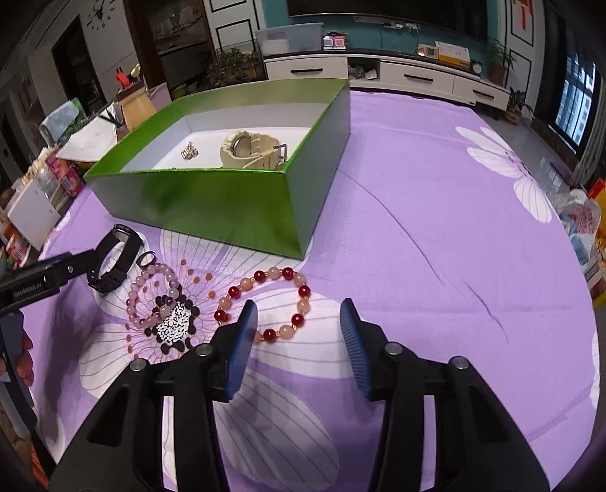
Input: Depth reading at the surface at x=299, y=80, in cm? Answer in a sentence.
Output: Seen from the camera, the surface at x=299, y=80 lies at a depth of 23.1 cm.
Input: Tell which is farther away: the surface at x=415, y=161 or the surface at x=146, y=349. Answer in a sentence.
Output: Of the two, the surface at x=415, y=161 and the surface at x=146, y=349, the farther is the surface at x=415, y=161.
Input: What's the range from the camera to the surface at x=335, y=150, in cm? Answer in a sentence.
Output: From where the picture was taken, the surface at x=335, y=150 is about 19.7 cm away.
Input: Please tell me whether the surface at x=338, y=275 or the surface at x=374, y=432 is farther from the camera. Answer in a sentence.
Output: Of the surface at x=338, y=275 and the surface at x=374, y=432, the camera is farther from the surface at x=338, y=275.
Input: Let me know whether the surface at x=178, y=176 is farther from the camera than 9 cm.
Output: Yep.
